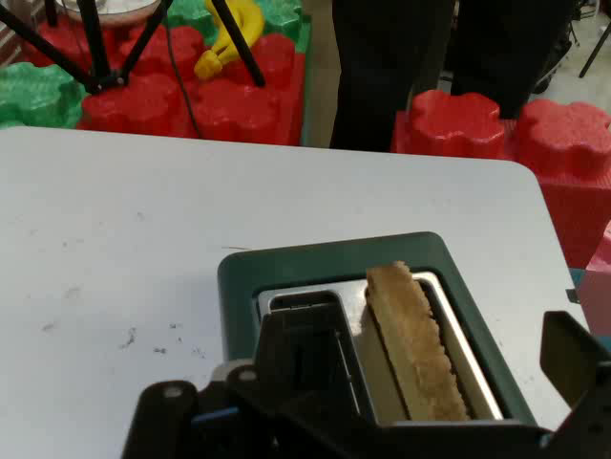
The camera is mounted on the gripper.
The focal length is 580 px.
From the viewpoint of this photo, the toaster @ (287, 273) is 12 inches away.
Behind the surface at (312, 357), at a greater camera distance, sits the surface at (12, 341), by 6 inches.
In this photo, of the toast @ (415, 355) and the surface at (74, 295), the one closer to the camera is the toast @ (415, 355).
